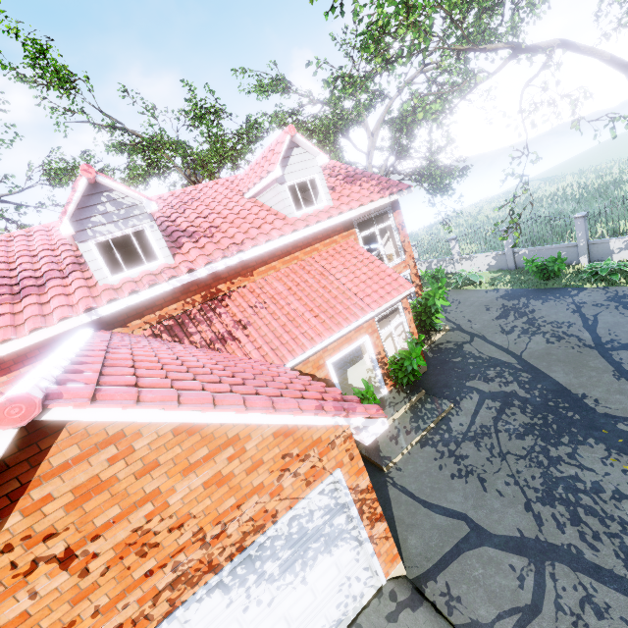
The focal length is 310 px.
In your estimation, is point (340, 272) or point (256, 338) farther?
point (340, 272)

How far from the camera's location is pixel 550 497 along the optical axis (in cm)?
612

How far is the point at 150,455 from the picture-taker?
3463 mm

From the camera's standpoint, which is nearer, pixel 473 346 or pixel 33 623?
pixel 33 623

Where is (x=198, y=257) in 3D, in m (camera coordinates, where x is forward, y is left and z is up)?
(9.02, 3.31, 1.62)

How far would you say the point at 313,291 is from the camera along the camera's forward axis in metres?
10.1

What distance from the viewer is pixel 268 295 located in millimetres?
9969

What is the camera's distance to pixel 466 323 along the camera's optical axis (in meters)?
14.1

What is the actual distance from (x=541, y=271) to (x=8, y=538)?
1820cm

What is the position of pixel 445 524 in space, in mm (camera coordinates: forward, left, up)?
(6359, -2673, -4263)

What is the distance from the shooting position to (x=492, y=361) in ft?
35.6

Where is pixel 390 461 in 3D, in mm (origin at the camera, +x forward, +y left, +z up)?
(8164, -1977, -3840)

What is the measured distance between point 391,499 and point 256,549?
162 inches

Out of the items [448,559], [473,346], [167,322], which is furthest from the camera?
[473,346]

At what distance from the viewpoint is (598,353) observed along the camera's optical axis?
9.36 meters

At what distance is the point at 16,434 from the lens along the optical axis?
284cm

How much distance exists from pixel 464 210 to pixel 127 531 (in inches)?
1977

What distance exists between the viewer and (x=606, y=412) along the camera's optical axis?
24.4 feet

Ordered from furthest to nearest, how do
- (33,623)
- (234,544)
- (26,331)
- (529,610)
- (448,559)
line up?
(26,331) > (448,559) > (529,610) > (234,544) > (33,623)

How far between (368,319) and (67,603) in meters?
8.61

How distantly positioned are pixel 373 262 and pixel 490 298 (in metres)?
7.94

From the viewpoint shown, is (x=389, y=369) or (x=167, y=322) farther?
(x=389, y=369)

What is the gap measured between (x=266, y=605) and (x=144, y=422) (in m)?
3.32
